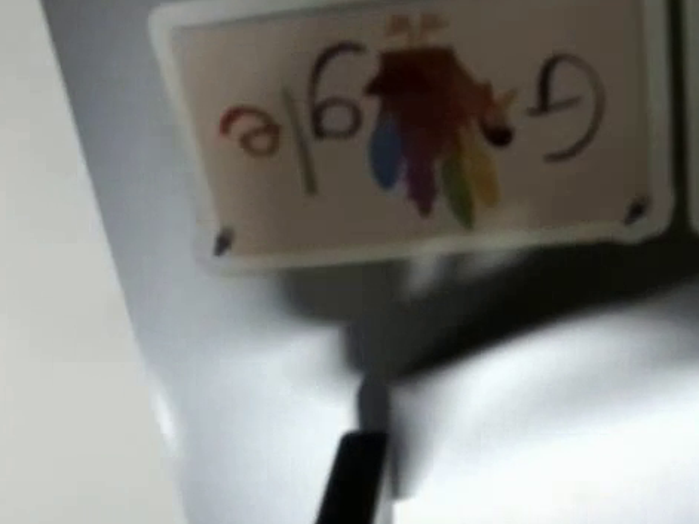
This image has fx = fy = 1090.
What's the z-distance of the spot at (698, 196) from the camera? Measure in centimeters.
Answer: 14.2 centimeters.
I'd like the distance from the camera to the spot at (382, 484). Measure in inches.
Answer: 5.4 inches.
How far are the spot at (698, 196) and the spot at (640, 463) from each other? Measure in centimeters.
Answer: 4.4 centimeters.
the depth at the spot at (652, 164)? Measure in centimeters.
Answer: 14.2 centimeters.
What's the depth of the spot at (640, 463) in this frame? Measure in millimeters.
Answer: 161 millimeters.
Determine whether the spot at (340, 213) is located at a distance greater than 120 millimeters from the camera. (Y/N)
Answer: Y.
